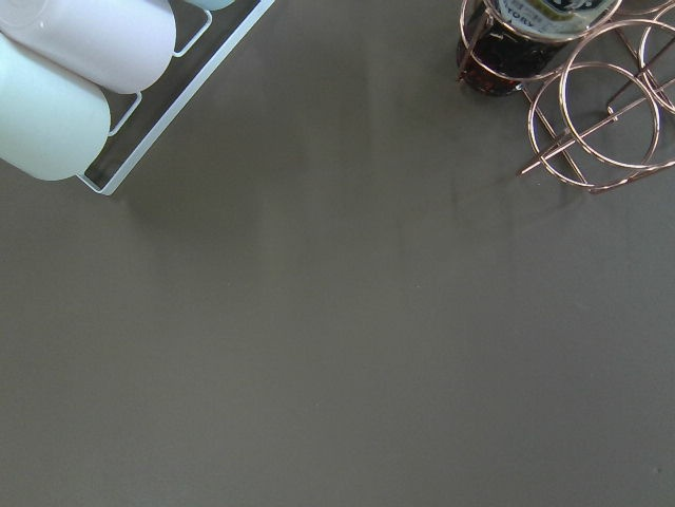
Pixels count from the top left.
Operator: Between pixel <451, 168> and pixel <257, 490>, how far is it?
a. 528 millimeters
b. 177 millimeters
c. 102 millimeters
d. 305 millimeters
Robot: d
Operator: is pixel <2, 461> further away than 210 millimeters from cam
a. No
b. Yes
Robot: b
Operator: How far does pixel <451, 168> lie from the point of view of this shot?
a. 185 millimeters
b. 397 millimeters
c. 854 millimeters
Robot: b
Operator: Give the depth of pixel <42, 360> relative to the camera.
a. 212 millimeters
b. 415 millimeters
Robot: b
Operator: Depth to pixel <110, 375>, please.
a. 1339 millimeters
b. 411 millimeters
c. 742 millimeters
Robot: b
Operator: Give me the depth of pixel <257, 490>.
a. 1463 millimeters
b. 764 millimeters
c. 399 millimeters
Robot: c
